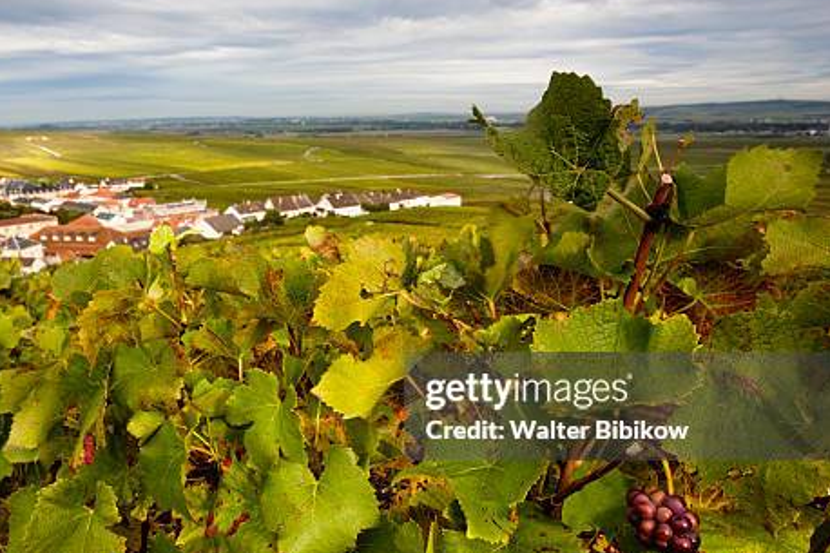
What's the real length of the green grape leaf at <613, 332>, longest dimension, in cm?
About 12.7 centimetres, I think.

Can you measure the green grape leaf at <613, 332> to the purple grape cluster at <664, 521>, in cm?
About 15.6 centimetres, straight-line.

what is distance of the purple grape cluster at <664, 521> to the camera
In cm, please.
Somewhere near 68.4 centimetres.

